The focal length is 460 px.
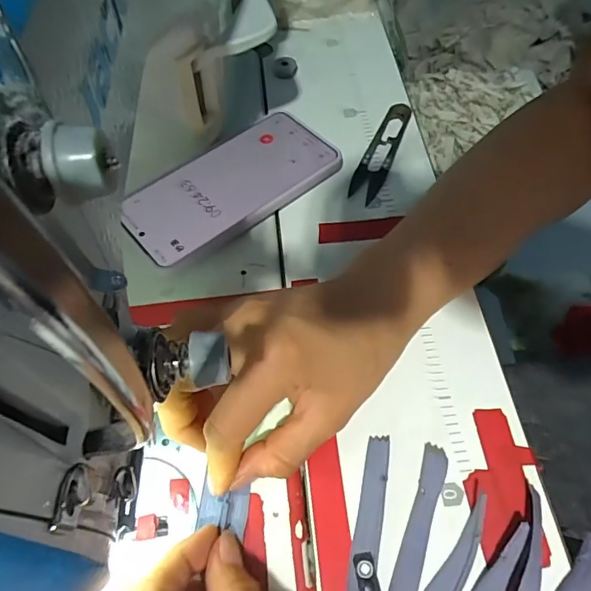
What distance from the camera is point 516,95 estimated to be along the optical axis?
85.1 centimetres

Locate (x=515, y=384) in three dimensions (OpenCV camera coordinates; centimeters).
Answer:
(20.5, 8.3, 43.1)

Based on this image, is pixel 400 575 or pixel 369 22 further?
pixel 369 22

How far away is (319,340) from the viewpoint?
0.682ft

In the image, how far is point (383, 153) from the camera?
362 millimetres

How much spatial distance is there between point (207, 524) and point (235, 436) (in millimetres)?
59

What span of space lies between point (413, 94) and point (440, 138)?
13.7 centimetres

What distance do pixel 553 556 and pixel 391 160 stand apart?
0.268 meters

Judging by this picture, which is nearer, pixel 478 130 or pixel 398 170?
pixel 398 170

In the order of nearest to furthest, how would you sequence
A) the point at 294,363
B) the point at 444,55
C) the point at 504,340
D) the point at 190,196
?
the point at 294,363 < the point at 190,196 < the point at 504,340 < the point at 444,55

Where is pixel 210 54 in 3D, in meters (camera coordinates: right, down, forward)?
(-0.052, -0.148, 0.283)

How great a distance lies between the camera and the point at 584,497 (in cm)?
40.2

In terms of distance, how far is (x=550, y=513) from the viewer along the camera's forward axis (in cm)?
22.5

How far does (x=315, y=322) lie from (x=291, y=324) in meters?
0.011

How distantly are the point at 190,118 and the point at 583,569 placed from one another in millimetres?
347

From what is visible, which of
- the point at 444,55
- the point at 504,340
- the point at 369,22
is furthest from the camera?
the point at 444,55

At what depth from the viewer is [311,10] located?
0.440 metres

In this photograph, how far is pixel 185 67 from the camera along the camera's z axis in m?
0.285

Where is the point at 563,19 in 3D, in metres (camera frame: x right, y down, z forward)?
(0.999, -1.029, 1.726)

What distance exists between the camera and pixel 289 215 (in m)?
0.333

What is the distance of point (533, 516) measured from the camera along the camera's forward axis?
0.739ft

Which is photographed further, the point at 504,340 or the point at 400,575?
the point at 504,340

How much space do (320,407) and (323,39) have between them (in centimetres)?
36.4
